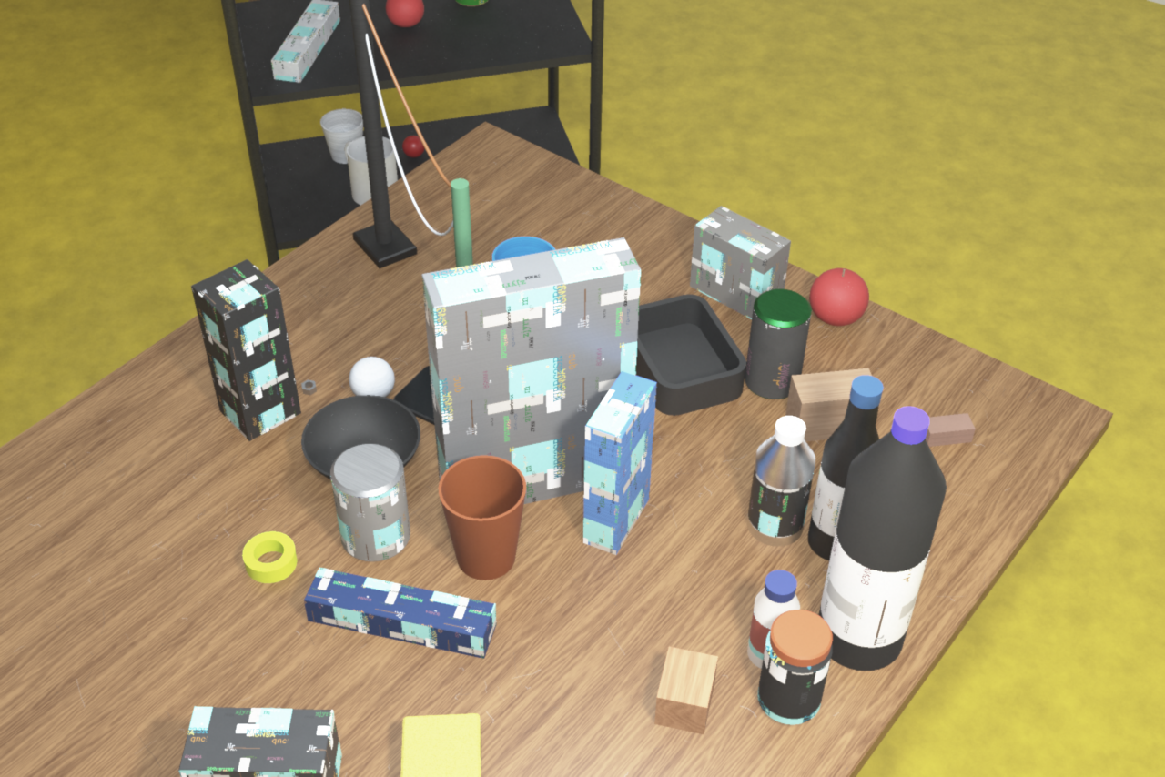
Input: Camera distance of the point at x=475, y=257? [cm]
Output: ~189 cm.
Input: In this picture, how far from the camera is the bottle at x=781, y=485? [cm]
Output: ~148 cm.
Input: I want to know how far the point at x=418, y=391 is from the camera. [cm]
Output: ~169 cm.
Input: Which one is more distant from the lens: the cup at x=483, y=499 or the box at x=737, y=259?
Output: The box.
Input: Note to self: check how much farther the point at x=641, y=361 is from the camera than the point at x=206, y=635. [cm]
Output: ~25 cm.
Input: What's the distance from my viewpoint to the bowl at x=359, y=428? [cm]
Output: ~165 cm.
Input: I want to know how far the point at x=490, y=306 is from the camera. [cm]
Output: ~137 cm.
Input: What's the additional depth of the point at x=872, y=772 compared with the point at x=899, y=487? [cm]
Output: ~94 cm.
